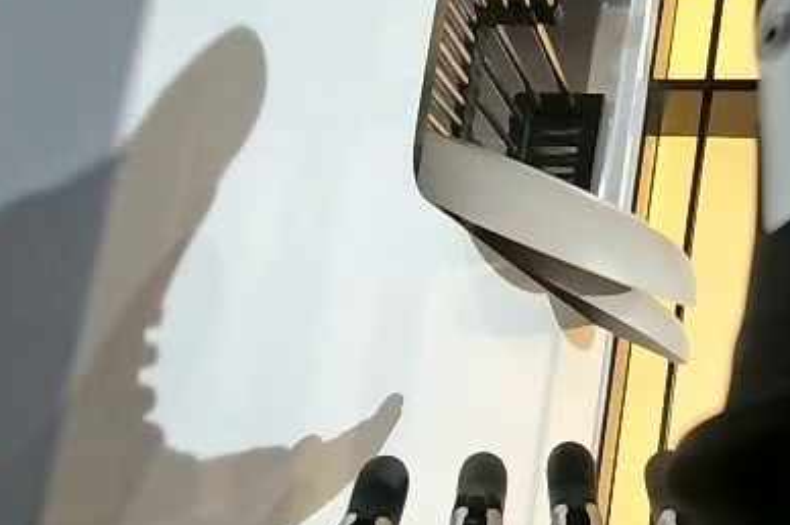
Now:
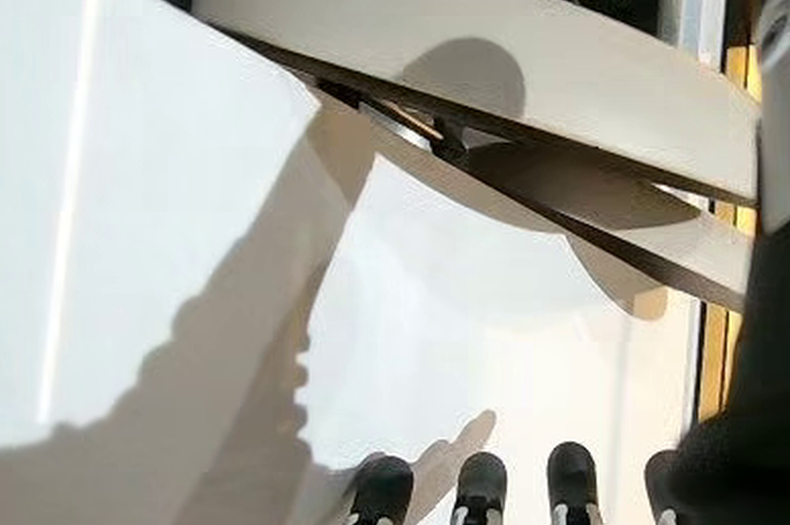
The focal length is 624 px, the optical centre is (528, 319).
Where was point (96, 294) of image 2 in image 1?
[384, 331]
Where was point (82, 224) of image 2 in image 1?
[385, 299]
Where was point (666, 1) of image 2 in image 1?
[606, 108]
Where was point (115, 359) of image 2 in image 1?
[384, 362]
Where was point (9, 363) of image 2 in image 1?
[363, 362]
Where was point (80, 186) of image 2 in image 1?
[387, 282]
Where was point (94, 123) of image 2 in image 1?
[394, 253]
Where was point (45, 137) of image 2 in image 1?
[383, 262]
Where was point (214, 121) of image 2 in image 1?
[422, 244]
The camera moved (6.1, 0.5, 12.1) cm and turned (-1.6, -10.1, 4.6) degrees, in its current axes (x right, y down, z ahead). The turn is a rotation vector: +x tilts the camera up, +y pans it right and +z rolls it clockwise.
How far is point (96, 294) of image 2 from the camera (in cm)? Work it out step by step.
In image 1: (384, 331)
Lens distortion: small
Without the rotation = (384, 331) rotated by (1.6, 10.1, -4.6) degrees = (497, 320)
Shift in x = 497 − 96 = 401 px
Pixels from centre = 497 − 528 = -31 px
Depth = (focal length × move right − pixels from centre × move ahead) ÷ shift = (624 × 6.1 − (-31) × 12.1) ÷ 401 = (3806.4 − (-375.1)) ÷ 401 = 4181.5 ÷ 401 = 10.4 cm
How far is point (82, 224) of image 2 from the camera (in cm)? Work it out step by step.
In image 1: (385, 299)
Lens distortion: small
Without the rotation = (385, 299) rotated by (1.6, 10.1, -4.6) degrees = (495, 289)
Shift in x = 495 − 82 = 413 px
Pixels from centre = 495 − 528 = -33 px
Depth = (focal length × move right − pixels from centre × move ahead) ÷ shift = (624 × 6.1 − (-33) × 12.1) ÷ 413 = (3806.4 − (-399.3)) ÷ 413 = 4205.7 ÷ 413 = 10.2 cm
